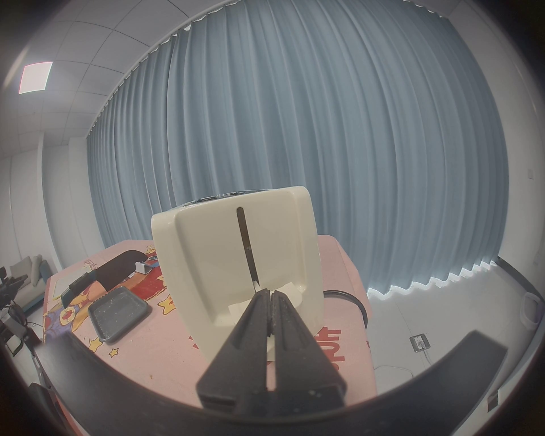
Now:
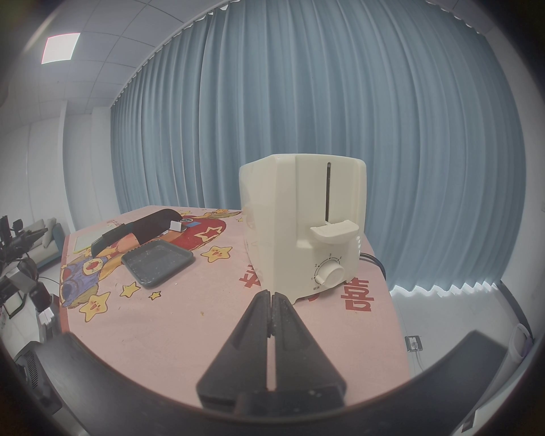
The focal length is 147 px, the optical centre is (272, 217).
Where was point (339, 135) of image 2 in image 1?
[309, 144]
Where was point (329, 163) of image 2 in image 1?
[240, 209]
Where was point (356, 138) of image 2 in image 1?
[328, 144]
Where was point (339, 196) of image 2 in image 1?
[267, 251]
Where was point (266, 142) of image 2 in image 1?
[236, 160]
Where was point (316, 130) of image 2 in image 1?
[285, 141]
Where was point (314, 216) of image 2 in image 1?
[229, 288]
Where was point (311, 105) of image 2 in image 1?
[277, 117]
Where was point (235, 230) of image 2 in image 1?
hidden
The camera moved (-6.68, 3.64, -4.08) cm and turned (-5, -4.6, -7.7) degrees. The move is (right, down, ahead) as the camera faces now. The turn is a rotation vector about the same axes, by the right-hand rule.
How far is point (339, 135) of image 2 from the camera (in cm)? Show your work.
In image 1: (309, 144)
Lens distortion: too large to triangulate
Depth by eye: about 78.1 cm
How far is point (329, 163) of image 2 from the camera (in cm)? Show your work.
In image 1: (240, 209)
Lens distortion: small
Without the rotation = (240, 209) rotated by (5, 4.6, 7.7) degrees = (254, 193)
Disparity in x = 254 - 329 = -75 px
Pixels from centre = 254 - 272 = -18 px
Depth = (focal length * move right - pixels from centre * move ahead) / disparity = (147 * (-6.68) - (-18) * (-4.08)) / (-75) = (-981.96 - 73.44) / (-75) = -1055.4 / (-75) = 14.1 cm
